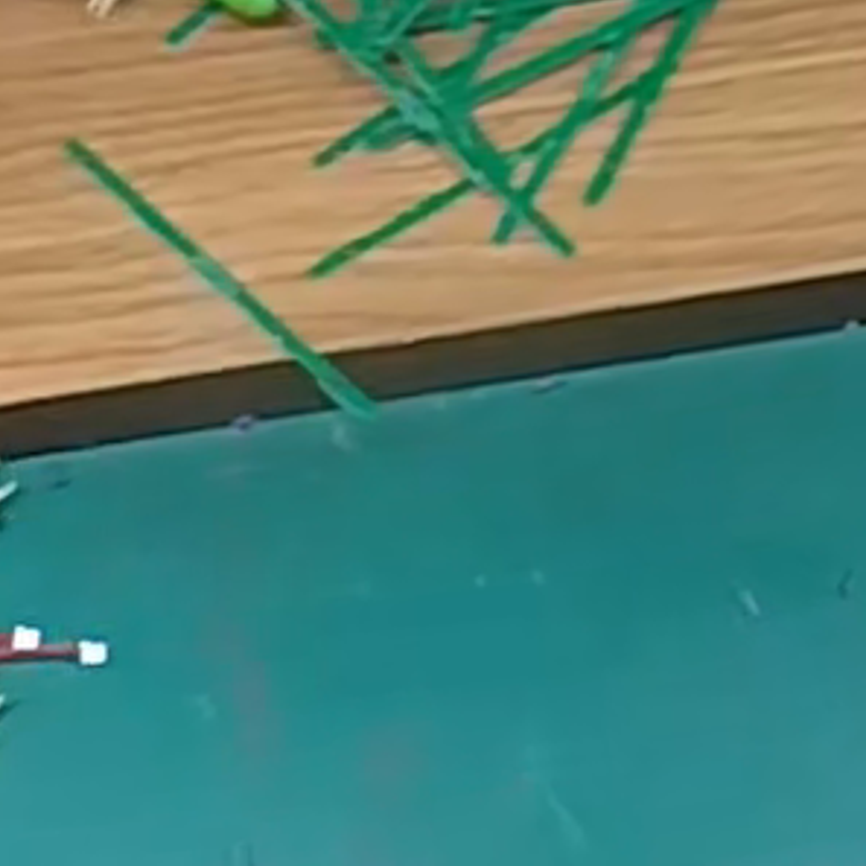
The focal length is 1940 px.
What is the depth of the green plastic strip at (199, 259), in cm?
38.1
